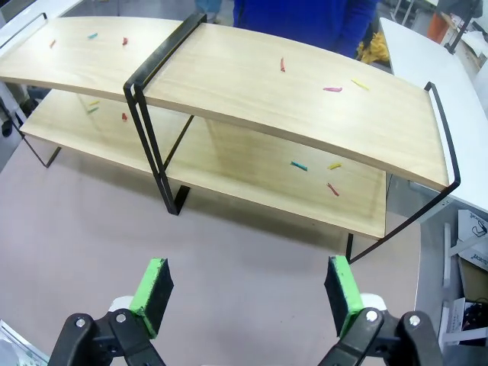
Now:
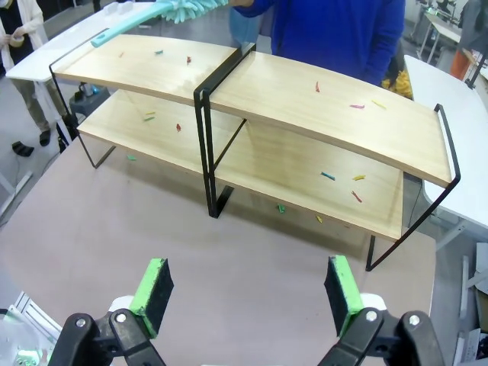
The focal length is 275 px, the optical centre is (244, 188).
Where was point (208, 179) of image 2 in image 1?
[160, 179]
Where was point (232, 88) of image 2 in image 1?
[173, 74]
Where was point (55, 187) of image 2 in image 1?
[9, 193]
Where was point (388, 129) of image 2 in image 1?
[372, 118]
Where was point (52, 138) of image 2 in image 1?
[13, 128]
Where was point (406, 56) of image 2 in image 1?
[381, 18]
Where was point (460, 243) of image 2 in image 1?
[442, 212]
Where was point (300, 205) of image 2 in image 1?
[267, 205]
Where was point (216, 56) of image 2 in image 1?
[155, 33]
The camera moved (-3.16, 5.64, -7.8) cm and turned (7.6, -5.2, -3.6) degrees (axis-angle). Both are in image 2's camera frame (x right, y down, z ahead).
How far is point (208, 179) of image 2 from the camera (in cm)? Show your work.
Same point in image 1: (160, 179)
Lens distortion: small
With the camera's turn undone = (160, 179) rotated by (-7.6, 5.2, 3.6) degrees = (186, 211)
Parallax in y = 211 - 179 = 32 px
Pixels from centre = 211 - 188 = 23 px
Depth = (focal length * move down - pixels from centre * move ahead) / parallax = (275 * 5.64 - 23 * (-7.8)) / 32 = (1551 - (-179.4)) / 32 = 1730.4 / 32 = 54.1 cm
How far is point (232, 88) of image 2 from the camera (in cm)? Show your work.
Same point in image 1: (173, 74)
Lens distortion: too large to triangulate
Estimated depth ~ 41.8 cm
